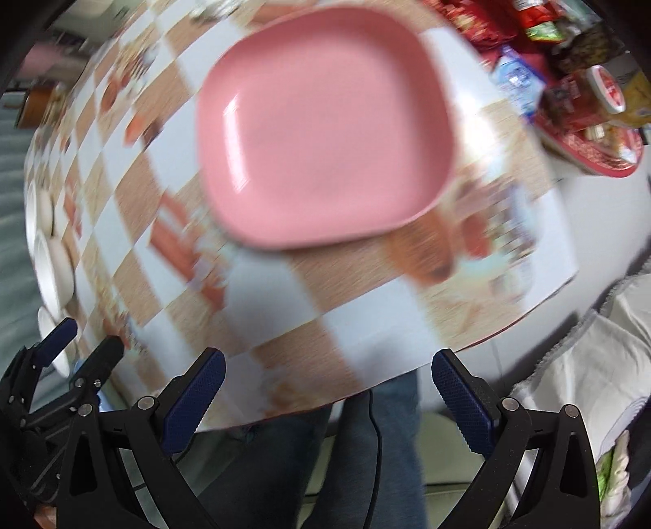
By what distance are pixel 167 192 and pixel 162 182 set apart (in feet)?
0.043

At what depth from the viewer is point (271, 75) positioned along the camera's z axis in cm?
13.0

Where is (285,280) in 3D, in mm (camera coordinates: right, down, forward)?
(-30, 2, 173)

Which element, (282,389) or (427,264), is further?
(282,389)

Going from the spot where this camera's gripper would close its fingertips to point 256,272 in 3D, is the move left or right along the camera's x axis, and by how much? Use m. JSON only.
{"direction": "left", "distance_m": 0.053}

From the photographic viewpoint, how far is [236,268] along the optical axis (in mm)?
180

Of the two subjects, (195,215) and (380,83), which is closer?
(380,83)

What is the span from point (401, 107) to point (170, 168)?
0.645ft

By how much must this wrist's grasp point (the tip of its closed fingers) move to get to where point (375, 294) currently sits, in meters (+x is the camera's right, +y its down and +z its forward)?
(0.030, -0.026, 0.030)

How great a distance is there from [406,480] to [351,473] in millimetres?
76

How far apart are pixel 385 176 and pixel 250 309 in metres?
0.136

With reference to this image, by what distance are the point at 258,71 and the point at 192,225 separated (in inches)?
5.30

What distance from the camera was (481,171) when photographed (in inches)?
4.76

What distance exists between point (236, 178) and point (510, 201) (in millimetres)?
181

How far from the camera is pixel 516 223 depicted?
124 millimetres

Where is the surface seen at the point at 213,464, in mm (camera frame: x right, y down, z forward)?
(-465, 763, 730)

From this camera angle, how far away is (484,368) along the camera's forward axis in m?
0.690

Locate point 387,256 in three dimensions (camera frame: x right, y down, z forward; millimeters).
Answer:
(37, -13, 151)

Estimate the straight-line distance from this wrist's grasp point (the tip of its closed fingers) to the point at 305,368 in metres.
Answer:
0.070

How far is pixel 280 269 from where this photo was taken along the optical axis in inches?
6.75

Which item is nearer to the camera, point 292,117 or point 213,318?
point 292,117

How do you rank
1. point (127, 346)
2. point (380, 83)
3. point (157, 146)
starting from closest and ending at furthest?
1. point (380, 83)
2. point (157, 146)
3. point (127, 346)

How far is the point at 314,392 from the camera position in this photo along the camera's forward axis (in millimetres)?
191

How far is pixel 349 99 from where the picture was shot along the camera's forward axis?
131 mm

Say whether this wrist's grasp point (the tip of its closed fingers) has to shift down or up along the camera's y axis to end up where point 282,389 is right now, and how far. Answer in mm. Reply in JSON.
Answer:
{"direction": "down", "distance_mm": 60}

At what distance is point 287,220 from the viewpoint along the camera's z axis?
153 mm

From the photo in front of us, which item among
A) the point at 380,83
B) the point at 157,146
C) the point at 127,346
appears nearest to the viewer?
the point at 380,83
